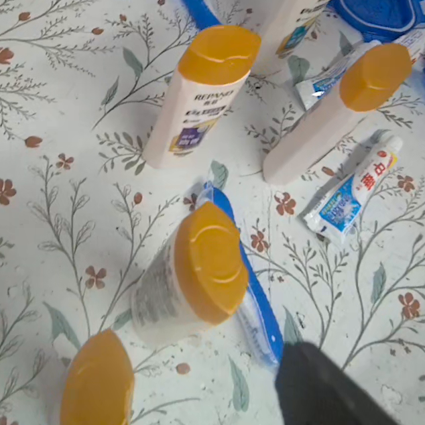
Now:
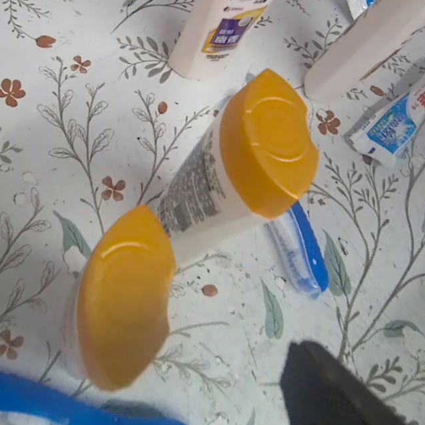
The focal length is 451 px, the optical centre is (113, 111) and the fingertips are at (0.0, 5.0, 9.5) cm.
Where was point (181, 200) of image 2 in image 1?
[150, 296]
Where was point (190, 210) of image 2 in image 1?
[157, 308]
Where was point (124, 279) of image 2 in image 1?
[94, 392]
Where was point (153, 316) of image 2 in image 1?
[117, 422]
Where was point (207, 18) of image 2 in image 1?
[171, 125]
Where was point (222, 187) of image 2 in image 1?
[178, 296]
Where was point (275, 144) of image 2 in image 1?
[214, 267]
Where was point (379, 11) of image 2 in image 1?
[316, 116]
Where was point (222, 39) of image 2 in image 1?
[186, 142]
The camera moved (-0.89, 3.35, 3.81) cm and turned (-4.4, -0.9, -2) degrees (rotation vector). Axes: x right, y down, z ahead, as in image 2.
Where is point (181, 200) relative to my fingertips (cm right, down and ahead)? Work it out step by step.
Match in image 1: (150, 296)
Lens distortion: small, but non-square pixels can throw off triangulation
Depth by eye: about 18.7 cm
Right of the camera: about 2.8 cm
Down from the camera: about 3.5 cm
From the fingertips = (right, down, depth) - fingertips = (2.8, 3.5, 18.7) - (0.0, 5.0, 9.5) = (2.8, -1.5, 9.2) cm
Between the fingers? no
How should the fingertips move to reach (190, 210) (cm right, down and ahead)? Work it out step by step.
Match in image 1: (157, 308)
Lens distortion: small, but non-square pixels can throw off triangulation
Depth by eye: about 17.8 cm
Right of the camera: about 3.1 cm
Down from the camera: about 3.7 cm
From the fingertips = (right, down, depth) - fingertips = (3.1, 3.7, 17.8) - (0.0, 5.0, 9.5) = (3.1, -1.3, 8.3) cm
Between the fingers? no
